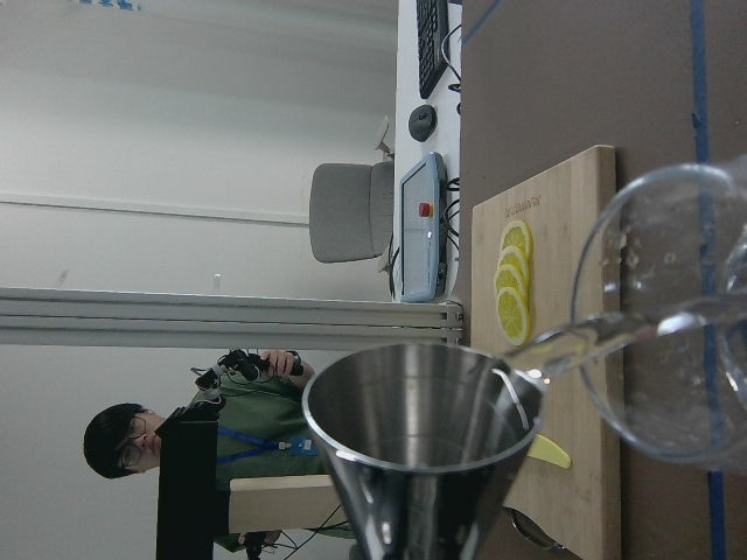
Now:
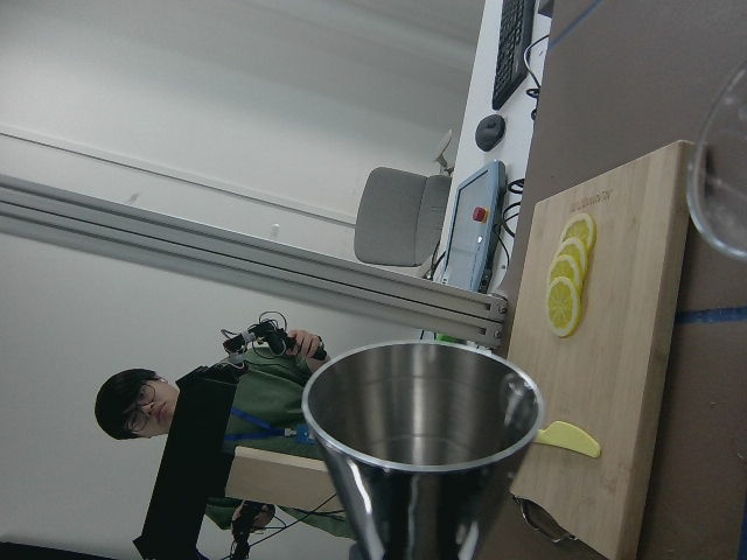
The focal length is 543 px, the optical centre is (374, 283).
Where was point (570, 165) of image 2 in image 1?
[498, 165]
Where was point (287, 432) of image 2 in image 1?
[281, 445]
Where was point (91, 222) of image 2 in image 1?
[24, 314]
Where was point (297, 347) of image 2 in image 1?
[271, 368]
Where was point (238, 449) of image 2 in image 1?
[233, 483]
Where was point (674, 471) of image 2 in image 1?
[641, 477]
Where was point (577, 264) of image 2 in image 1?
[519, 273]
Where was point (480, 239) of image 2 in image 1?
[429, 234]
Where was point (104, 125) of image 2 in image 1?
[31, 170]
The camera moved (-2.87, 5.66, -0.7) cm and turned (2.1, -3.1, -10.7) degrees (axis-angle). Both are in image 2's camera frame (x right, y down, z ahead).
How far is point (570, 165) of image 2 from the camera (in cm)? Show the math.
In image 1: (498, 165)
Lens distortion: small
Without the rotation = (498, 165) rotated by (-2.1, 3.1, 10.7) degrees = (546, 212)
Parallax in y = 212 - 165 = 47 px
Pixels from centre = 212 - 283 = -71 px
Depth = (focal length × move down - pixels from centre × move ahead) / parallax = (543 × 5.66 - (-71) × (-0.7)) / 47 = (3073.38 - 49.7) / 47 = 3023.68 / 47 = 64.3 cm
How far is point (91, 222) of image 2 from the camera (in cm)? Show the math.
In image 1: (24, 314)
Lens distortion: small
Without the rotation = (24, 314) rotated by (-2.1, 3.1, 10.7) degrees = (62, 272)
Parallax in y = 272 - 222 = 50 px
Pixels from centre = 272 - 283 = -11 px
Depth = (focal length × move down - pixels from centre × move ahead) / parallax = (543 × 5.66 - (-11) × (-0.7)) / 50 = (3073.38 - 7.7) / 50 = 3065.68 / 50 = 61.3 cm
